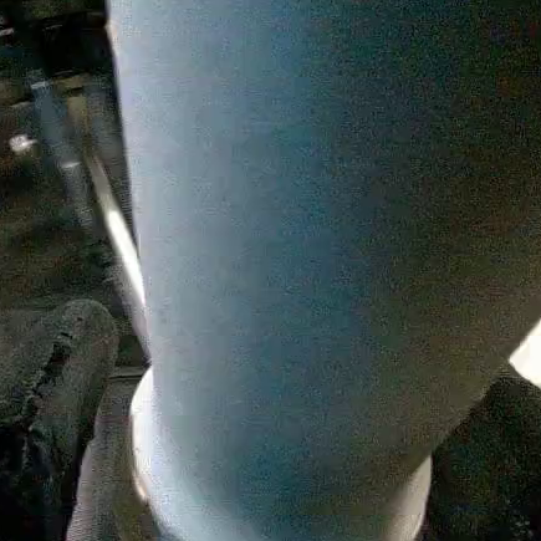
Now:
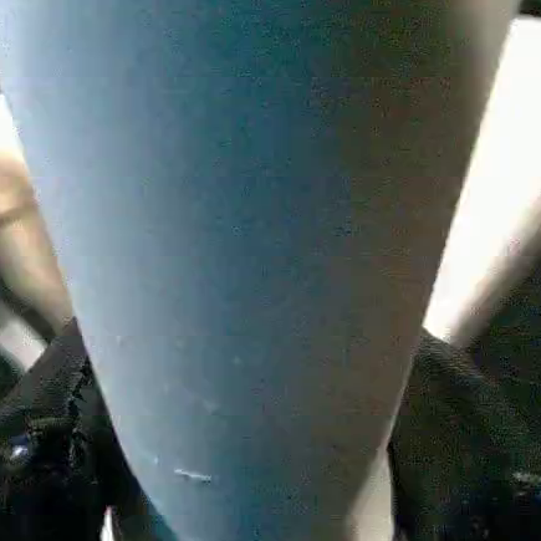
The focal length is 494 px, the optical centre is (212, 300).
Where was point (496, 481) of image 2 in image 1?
on the gripper
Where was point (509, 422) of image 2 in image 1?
on the gripper
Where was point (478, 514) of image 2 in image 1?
on the gripper
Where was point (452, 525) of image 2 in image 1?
on the gripper
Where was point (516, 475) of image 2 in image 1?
on the gripper
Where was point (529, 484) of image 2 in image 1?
on the gripper
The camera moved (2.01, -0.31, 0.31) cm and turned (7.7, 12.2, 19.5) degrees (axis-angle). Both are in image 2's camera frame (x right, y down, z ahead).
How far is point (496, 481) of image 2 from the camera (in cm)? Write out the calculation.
In image 1: it moves with the camera, so can't triangulate
Estimated depth ≈ 6.2 cm
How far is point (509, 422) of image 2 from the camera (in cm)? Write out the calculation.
In image 1: it moves with the camera, so can't triangulate
Estimated depth ≈ 6.7 cm
